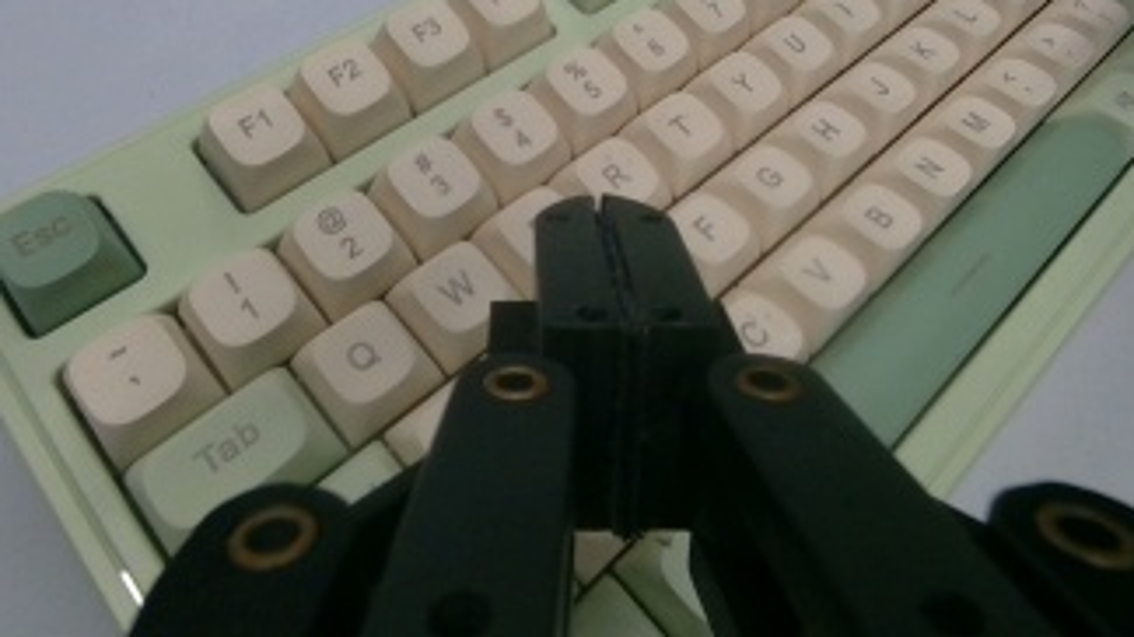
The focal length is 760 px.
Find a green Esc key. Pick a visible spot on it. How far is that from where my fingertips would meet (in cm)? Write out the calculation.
Where the fingertips would meet: at (583, 268), depth ≈ 11.4 cm
Green Esc key: at (61, 260), depth ≈ 11.8 cm
Forward = object depth - fingertip depth = 11.8 - 11.4 = 0.4 cm
Right of the fingertips ≈ -8.1 cm
Down from the fingertips ≈ -0.1 cm
Straight-line distance = √(forward² + right² + down²) = √(0.4² + (-8.1)² + (-0.1)²) = 8.1 cm
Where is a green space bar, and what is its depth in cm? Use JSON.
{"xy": [890, 358], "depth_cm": 12.9}
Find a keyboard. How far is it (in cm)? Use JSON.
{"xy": [880, 43], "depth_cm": 17.8}
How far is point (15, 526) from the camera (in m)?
0.13
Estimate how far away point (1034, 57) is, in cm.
17.3
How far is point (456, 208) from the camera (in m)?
0.13
